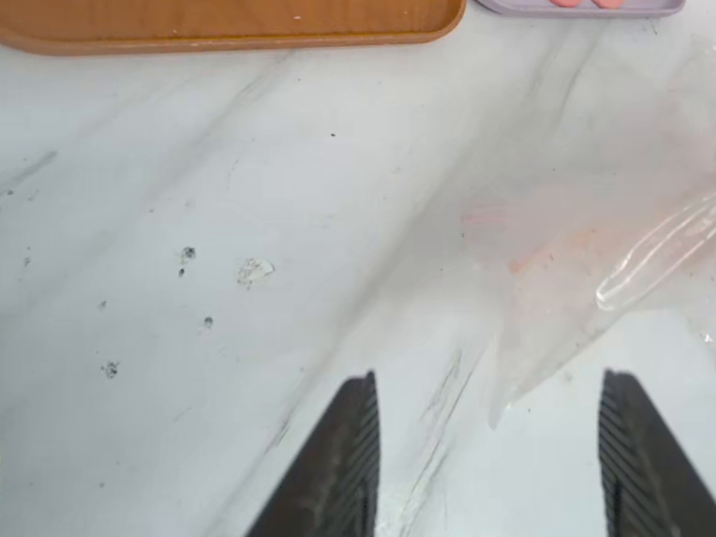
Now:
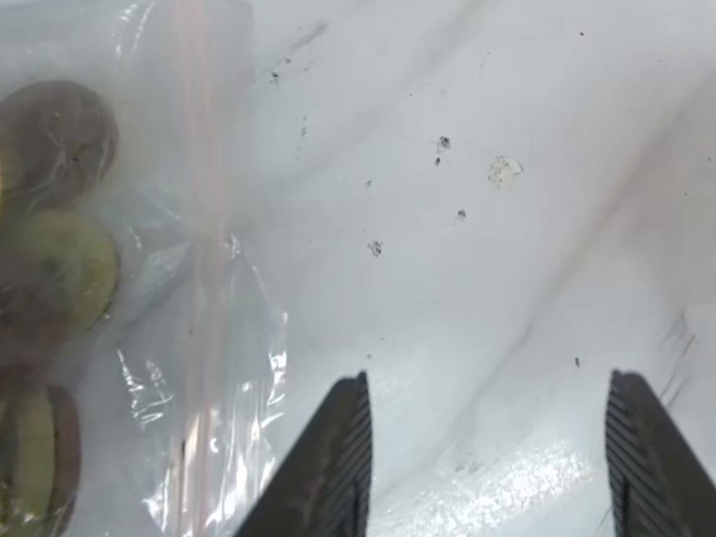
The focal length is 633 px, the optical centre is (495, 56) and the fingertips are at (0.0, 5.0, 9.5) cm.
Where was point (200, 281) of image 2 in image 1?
out of view
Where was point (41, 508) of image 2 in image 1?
out of view
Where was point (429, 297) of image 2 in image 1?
[173, 411]
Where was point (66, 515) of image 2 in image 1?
out of view
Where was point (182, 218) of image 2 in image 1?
out of view
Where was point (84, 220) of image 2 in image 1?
out of view
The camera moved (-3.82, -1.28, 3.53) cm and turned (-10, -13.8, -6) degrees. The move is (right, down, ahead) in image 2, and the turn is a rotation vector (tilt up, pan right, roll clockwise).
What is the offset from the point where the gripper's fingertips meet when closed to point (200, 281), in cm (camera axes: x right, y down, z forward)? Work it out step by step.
Match in image 1: out of view, so can't triangulate
Estimated depth: about 17.6 cm
Right of the camera: about -8.2 cm
Down from the camera: about 5.9 cm
From the fingertips = (right, down, depth) - fingertips = (-8.2, 5.9, 17.6) - (0.0, 5.0, 9.5) = (-8.2, 0.9, 8.1) cm
If I closed now, would that point be between the fingertips? no
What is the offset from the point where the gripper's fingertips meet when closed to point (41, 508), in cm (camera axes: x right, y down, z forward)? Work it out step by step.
Match in image 1: out of view, so can't triangulate
Estimated depth: about 13.7 cm
Right of the camera: about -9.8 cm
Down from the camera: about 9.2 cm
From the fingertips = (right, down, depth) - fingertips = (-9.8, 9.2, 13.7) - (0.0, 5.0, 9.5) = (-9.8, 4.2, 4.2) cm
If I closed now, would that point be between the fingertips? no
